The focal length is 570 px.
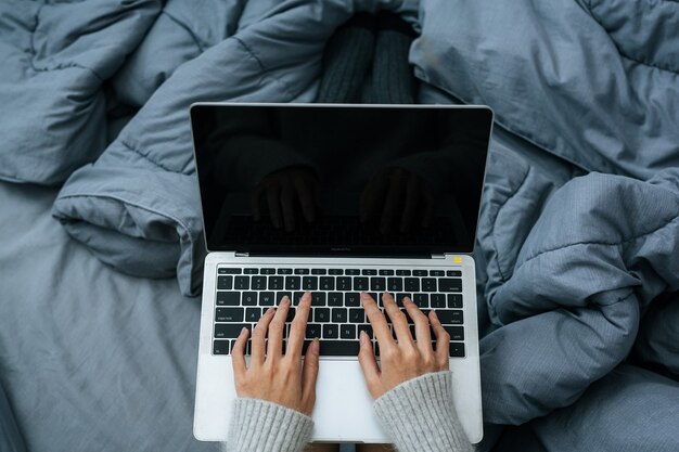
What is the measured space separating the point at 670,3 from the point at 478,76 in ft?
1.01

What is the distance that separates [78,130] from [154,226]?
0.25m

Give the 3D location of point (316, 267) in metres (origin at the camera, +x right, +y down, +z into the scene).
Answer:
(-0.03, 0.06, 0.80)

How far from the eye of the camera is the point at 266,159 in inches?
28.3

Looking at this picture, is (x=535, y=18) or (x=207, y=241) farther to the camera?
(x=535, y=18)

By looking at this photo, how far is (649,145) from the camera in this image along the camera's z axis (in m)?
0.90

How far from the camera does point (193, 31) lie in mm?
1029

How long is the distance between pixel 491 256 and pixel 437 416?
0.28 m

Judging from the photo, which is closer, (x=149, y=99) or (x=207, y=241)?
(x=207, y=241)

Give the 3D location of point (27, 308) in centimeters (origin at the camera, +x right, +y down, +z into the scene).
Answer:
(-49, 13, 89)

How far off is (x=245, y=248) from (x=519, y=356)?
1.29 ft

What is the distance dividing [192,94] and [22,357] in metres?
0.49

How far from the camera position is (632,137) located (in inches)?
35.8

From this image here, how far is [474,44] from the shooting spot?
937mm

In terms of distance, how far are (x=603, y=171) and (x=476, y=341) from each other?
0.39m

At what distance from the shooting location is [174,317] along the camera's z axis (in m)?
0.92

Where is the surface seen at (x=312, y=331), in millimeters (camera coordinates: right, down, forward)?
(-36, 143, 770)

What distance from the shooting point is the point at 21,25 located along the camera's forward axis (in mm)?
1044

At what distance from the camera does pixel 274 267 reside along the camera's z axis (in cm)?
79

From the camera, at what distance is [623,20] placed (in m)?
0.92
